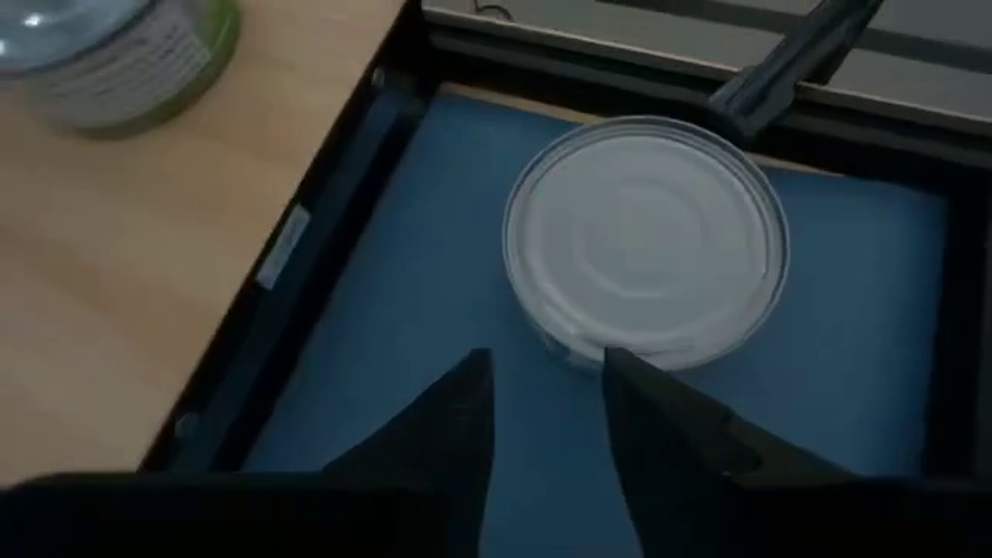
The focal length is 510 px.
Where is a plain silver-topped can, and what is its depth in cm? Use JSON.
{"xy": [647, 239], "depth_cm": 14.9}
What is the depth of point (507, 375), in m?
0.174
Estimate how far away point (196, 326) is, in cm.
14.3
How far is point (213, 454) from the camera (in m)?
0.157
